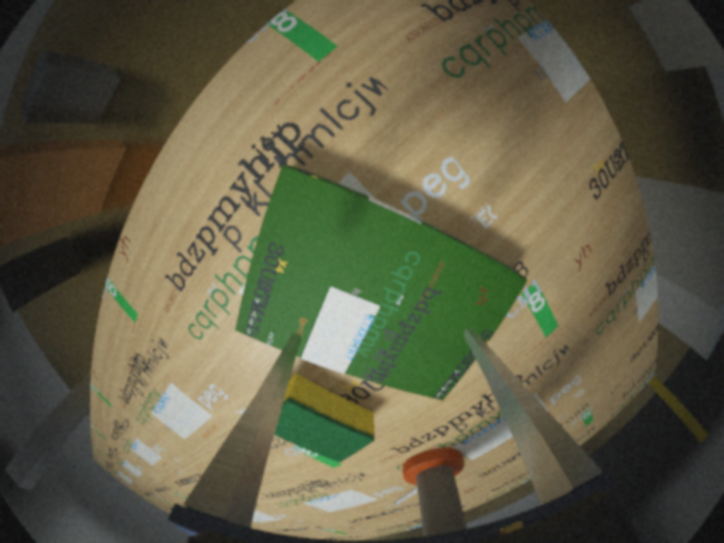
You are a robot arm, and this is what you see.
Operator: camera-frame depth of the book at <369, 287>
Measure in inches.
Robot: 7.0in
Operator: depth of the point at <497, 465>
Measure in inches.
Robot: 12.7in
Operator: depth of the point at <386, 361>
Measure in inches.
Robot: 7.9in
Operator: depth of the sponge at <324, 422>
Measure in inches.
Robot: 8.3in
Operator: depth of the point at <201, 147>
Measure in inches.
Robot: 6.6in
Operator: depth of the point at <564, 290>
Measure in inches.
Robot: 8.2in
